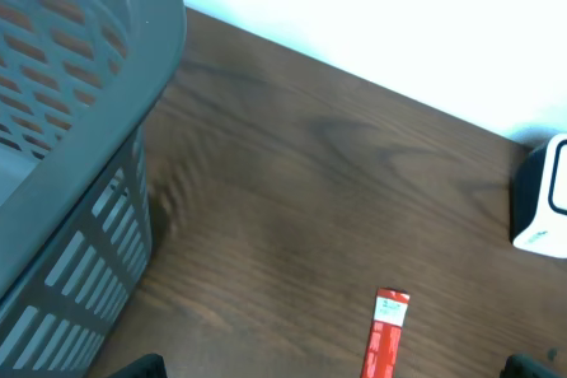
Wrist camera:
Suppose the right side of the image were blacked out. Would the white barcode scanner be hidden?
yes

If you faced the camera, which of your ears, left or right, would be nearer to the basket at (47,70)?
right

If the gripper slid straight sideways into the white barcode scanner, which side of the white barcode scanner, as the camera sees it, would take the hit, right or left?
left

